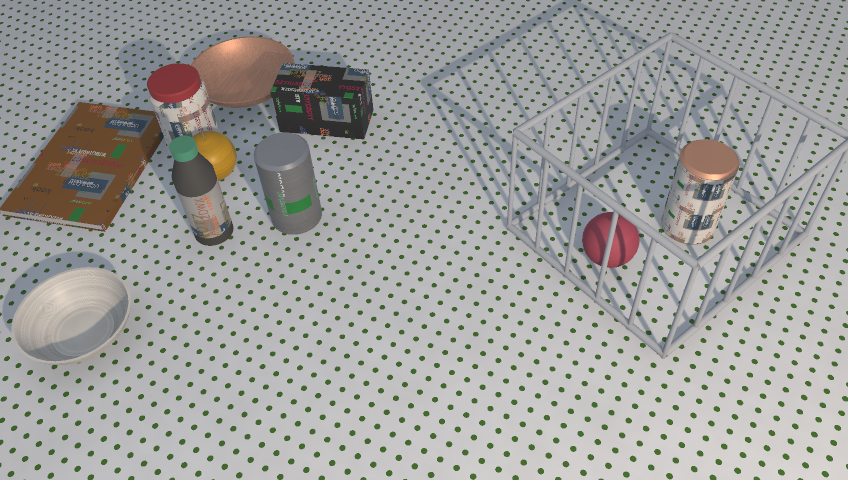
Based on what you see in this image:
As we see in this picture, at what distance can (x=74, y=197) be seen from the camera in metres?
1.058

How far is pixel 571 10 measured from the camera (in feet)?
4.289

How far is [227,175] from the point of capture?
1.070 meters

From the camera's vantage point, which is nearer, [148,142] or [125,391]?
[125,391]

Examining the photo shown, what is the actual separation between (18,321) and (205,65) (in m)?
0.488

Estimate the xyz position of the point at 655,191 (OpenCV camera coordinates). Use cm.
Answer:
(30.3, -6.3, 104.3)

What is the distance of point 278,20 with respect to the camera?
1.320m

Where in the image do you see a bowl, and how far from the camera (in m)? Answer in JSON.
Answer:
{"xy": [72, 316], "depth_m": 0.944}

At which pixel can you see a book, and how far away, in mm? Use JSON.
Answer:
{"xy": [87, 167], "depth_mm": 1093}

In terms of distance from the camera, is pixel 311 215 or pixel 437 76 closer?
pixel 311 215

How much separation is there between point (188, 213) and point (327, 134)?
249 millimetres

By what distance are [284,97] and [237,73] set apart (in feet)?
0.585

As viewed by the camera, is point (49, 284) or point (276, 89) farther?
point (276, 89)

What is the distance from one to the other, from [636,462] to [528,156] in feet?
1.478

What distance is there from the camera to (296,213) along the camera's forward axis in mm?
984

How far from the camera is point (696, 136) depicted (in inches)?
43.56

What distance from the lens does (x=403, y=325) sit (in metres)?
0.923

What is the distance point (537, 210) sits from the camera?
3.359ft

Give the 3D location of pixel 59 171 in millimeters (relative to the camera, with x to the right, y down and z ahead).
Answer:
(-499, -94, 1090)
